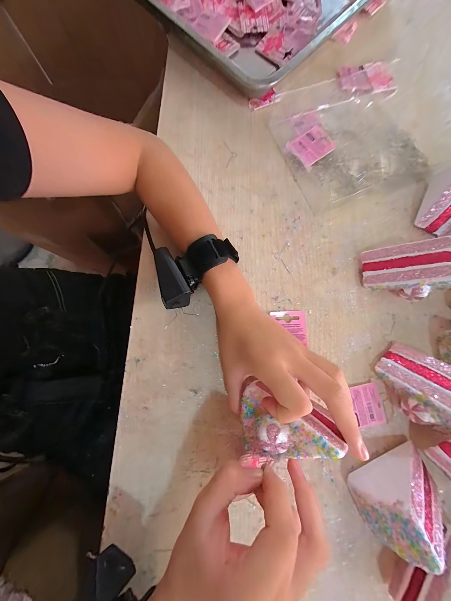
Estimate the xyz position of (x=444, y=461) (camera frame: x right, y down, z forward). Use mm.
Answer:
(222, 163, 217)

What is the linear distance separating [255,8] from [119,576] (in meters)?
0.740

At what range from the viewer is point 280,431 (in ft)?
0.563

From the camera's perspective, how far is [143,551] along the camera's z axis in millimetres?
218

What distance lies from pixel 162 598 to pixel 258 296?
10.50 inches

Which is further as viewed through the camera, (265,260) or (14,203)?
(14,203)

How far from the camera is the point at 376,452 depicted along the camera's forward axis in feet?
0.779

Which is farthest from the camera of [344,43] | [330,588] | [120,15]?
[120,15]

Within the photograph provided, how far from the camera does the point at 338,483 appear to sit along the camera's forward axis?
234mm

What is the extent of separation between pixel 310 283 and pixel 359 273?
0.067 m

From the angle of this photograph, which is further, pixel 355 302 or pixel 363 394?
pixel 355 302

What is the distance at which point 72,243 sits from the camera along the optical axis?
0.519 meters

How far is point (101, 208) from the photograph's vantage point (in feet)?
1.490

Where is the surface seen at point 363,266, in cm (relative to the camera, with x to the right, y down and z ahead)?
(17.8, -4.4, 27.6)

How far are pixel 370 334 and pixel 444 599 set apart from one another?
22.6cm

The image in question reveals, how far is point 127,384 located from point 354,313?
0.958 ft

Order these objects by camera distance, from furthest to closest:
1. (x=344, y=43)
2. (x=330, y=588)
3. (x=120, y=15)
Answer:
(x=120, y=15) → (x=344, y=43) → (x=330, y=588)

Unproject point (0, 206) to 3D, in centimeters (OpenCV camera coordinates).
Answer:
(-42.8, -18.0, 40.8)

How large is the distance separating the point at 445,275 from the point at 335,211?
0.478ft

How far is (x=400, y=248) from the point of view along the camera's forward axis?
25.4cm

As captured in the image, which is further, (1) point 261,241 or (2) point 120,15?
(2) point 120,15

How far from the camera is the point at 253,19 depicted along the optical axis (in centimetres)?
34.7

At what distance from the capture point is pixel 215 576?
0.421 ft
